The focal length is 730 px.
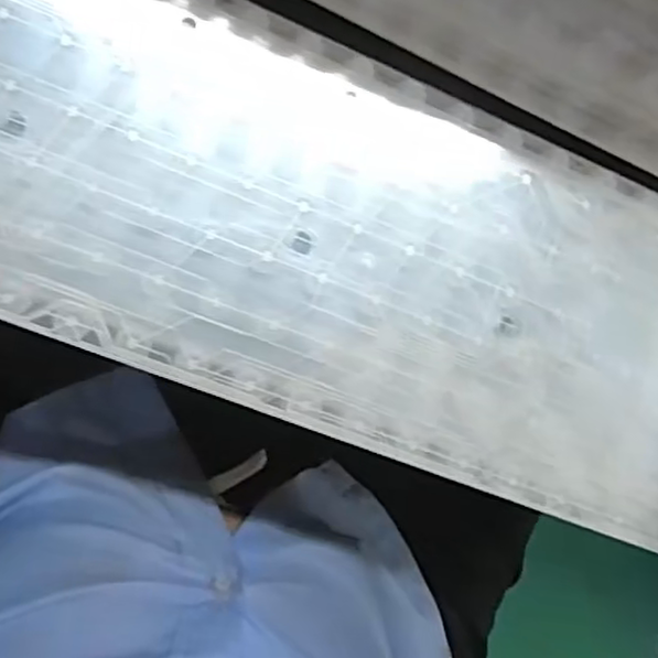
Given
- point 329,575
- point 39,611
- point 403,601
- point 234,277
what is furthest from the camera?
point 403,601

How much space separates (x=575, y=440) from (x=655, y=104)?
0.381 ft

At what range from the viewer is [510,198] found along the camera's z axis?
0.246 m

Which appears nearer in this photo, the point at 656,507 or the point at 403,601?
the point at 656,507

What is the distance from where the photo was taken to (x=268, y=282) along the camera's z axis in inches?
9.15

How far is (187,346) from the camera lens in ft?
0.746

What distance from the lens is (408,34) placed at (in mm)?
227

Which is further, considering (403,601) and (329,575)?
(403,601)

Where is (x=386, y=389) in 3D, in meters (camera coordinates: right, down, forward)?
(0.019, 0.019, 0.242)

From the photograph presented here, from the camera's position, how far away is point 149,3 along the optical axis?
217 mm

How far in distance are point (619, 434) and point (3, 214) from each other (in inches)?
8.48

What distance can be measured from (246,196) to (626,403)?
0.150 metres

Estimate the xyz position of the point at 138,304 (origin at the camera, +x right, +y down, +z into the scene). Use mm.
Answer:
(-58, -8, 223)

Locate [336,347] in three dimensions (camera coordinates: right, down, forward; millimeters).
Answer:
(2, 5, 238)

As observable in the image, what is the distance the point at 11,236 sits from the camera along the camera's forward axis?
0.213 m

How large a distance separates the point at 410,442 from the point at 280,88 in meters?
0.122

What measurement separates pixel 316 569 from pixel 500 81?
266 millimetres

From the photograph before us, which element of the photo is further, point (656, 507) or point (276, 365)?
point (656, 507)

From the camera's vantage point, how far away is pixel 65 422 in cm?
42.5

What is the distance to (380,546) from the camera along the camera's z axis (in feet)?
1.531

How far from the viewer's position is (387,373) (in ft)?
0.794

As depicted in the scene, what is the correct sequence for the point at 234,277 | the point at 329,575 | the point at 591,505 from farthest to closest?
the point at 329,575, the point at 591,505, the point at 234,277

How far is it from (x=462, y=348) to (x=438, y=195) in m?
0.052
